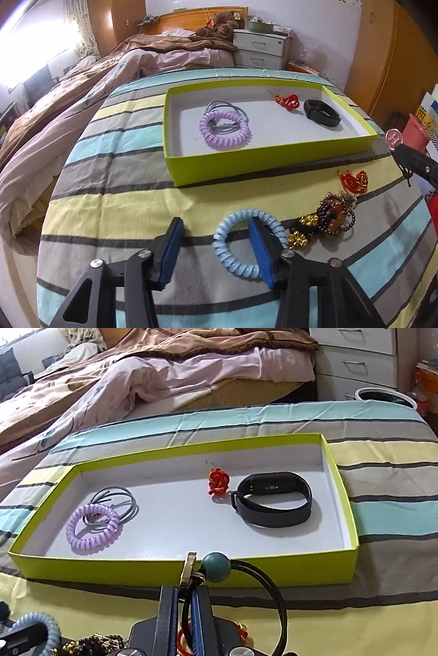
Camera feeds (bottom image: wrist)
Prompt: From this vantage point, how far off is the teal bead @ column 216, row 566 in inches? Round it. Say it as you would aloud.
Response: five inches

